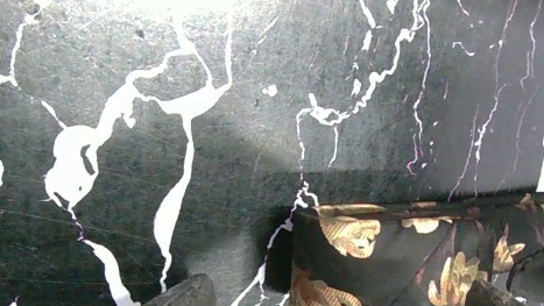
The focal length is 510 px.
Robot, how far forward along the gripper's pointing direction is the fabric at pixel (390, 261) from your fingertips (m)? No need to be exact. 0.01 m.
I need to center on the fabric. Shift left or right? Right.
